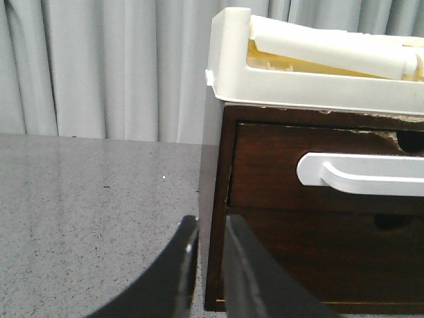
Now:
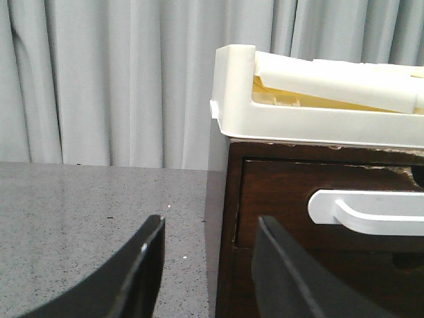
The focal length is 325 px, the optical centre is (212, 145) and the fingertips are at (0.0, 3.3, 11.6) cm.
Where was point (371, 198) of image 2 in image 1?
[357, 161]
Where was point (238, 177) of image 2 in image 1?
[232, 141]
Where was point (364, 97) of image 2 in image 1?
[355, 62]
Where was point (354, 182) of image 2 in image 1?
[342, 146]
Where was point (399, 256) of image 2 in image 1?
[380, 218]
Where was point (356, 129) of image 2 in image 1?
[347, 94]
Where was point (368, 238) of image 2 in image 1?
[353, 198]
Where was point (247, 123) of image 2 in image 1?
[241, 87]
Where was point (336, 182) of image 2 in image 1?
[324, 145]
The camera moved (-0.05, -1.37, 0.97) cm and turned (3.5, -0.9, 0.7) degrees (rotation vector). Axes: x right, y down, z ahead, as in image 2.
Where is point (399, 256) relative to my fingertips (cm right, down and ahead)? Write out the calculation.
In image 1: (380, 218)
Lens distortion: small
Without the rotation = (380, 218) rotated by (-3.5, 0.9, -0.7) degrees = (390, 238)
Shift in y = 238 - 256 = -18 px
Pixels from centre = 238 - 145 = 93 px
Depth = (focal length * move down - pixels from centre * move ahead) / shift = (325 * (-1.37) - 93 * 0.97) / (-18) = (-445.25 - 90.21) / (-18) = -535.46 / (-18) = 29.7 cm
Right of the camera ≈ 16.8 cm
Down from the camera ≈ 10.0 cm
From the fingertips = (right, down, depth) - fingertips = (16.8, 10.0, 29.7) - (0.0, 3.3, 11.6) = (16.8, 6.7, 18.1) cm
Between the fingers? no
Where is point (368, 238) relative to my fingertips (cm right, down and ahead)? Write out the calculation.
In image 1: (353, 198)
Lens distortion: small, but the parallax is too slight for a reliable depth
Estimated depth ≈ 28.5 cm
Right of the camera ≈ 13.5 cm
Down from the camera ≈ 8.0 cm
From the fingertips = (right, down, depth) - fingertips = (13.5, 8.0, 28.5) - (0.0, 3.3, 11.6) = (13.5, 4.7, 16.9) cm
Between the fingers? no
